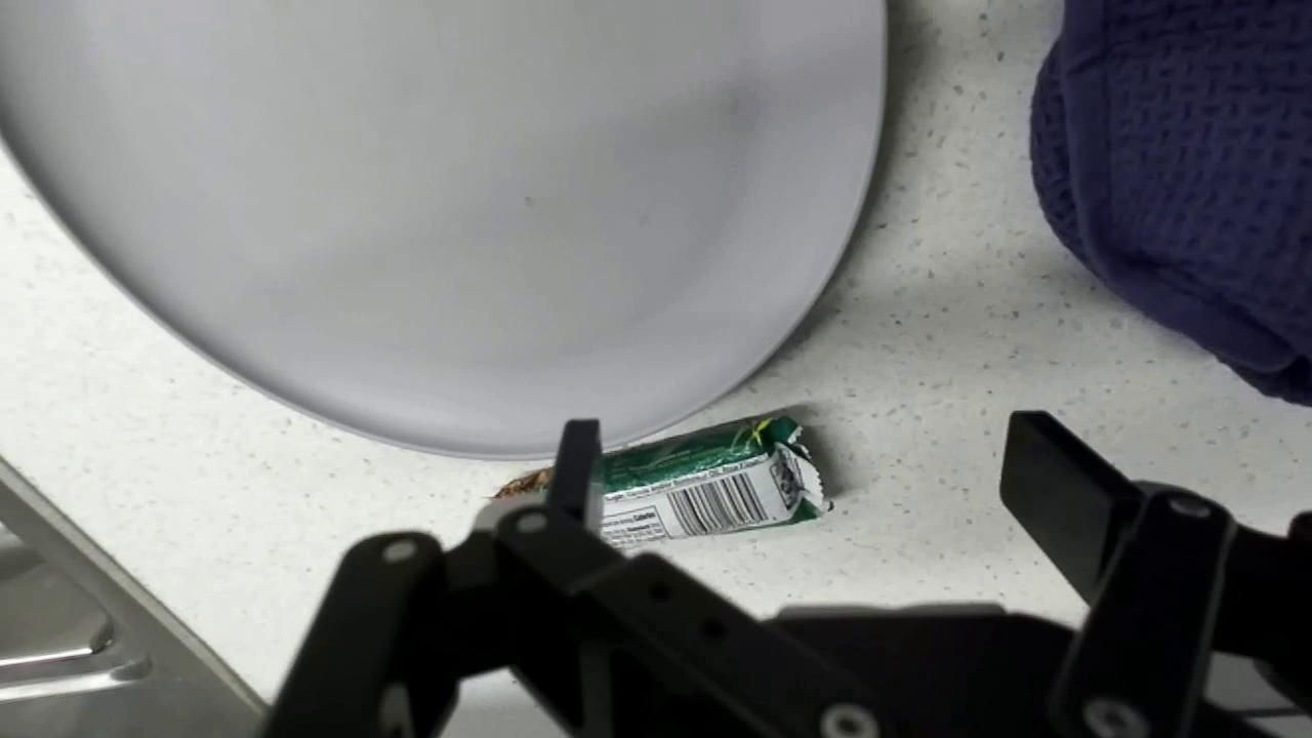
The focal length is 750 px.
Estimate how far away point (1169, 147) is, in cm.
15.1
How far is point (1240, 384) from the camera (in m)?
0.248
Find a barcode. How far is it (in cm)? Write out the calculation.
Location: (718, 505)
Opposite edges: (677, 517), (757, 496)
Size in the image = sqrt((757 - 677)^2 + (517 - 496)^2) = 83 px
Physical size: about 3.1 cm
Distance = focal length * physical size / size in the image = 750 * 3.1 / 83 = 28.0 cm
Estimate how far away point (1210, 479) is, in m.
0.272
